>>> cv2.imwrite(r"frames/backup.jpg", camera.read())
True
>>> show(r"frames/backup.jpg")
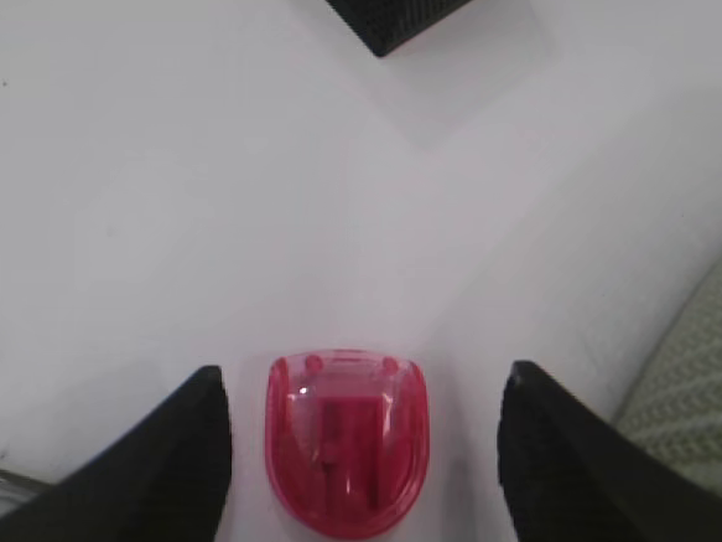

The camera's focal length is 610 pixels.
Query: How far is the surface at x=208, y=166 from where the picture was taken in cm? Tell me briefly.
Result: Looks like 16.7 cm.
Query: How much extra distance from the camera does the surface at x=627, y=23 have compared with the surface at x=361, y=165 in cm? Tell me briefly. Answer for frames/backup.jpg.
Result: About 4.7 cm further away.
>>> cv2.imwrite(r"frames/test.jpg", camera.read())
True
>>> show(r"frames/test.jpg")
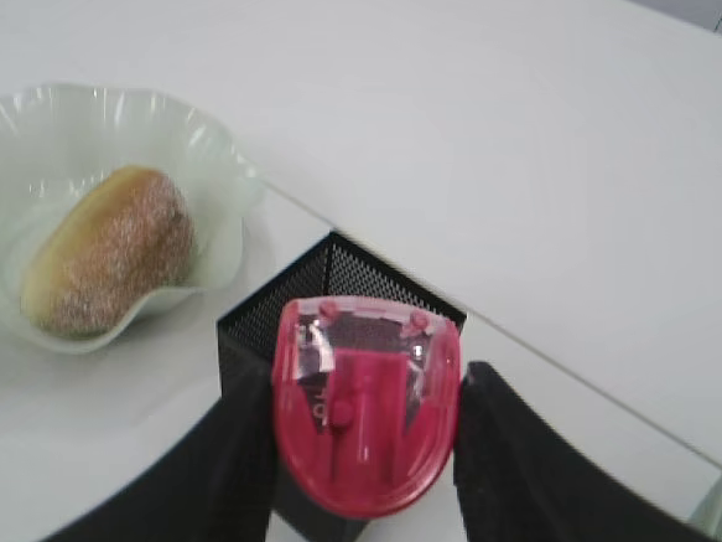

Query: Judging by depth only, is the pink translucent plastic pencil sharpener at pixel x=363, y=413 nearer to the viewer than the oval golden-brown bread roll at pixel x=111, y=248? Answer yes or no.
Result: Yes.
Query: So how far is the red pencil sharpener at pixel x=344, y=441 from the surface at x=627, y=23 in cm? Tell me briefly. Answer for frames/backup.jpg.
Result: Straight line: 18.9 cm.
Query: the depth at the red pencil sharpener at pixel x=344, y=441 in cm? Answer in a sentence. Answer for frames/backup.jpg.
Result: I'd estimate 13.7 cm.
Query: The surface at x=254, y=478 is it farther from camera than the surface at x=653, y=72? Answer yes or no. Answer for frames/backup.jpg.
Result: No.
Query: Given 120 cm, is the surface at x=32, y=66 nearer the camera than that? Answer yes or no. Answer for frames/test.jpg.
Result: Yes.
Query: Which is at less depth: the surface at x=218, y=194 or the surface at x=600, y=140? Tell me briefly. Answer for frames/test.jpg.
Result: Looks like the surface at x=218, y=194.
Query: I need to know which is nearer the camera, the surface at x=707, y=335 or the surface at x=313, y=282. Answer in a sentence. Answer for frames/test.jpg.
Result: The surface at x=313, y=282 is closest.
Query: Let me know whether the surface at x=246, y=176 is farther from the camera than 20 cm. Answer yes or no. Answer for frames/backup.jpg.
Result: No.
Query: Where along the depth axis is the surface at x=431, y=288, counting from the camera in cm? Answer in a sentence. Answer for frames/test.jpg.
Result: The depth is 40.4 cm.
